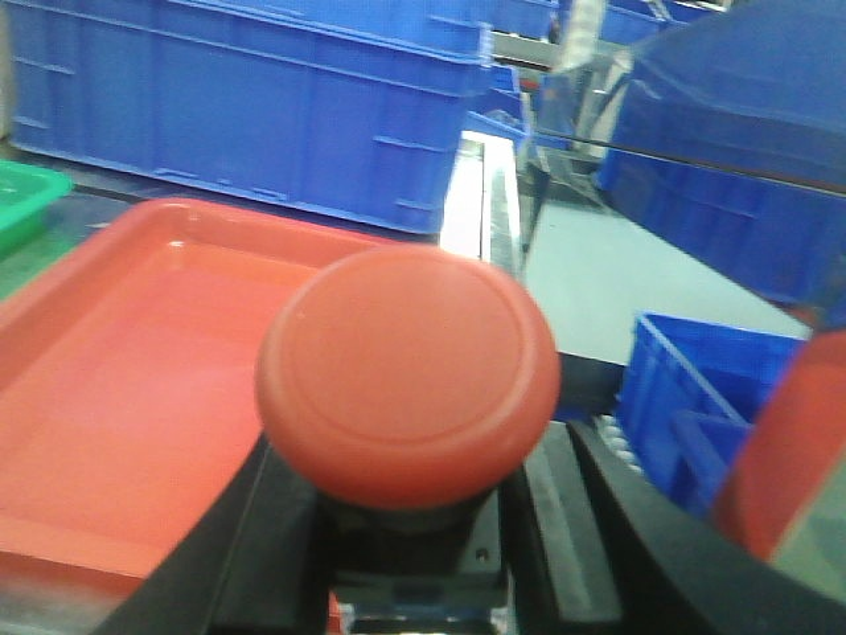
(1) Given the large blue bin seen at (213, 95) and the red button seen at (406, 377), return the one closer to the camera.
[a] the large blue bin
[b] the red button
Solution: b
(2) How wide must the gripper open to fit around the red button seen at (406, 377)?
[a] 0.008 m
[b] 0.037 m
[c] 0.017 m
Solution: b
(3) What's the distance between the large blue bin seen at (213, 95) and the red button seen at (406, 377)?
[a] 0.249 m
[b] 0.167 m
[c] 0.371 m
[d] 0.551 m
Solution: d
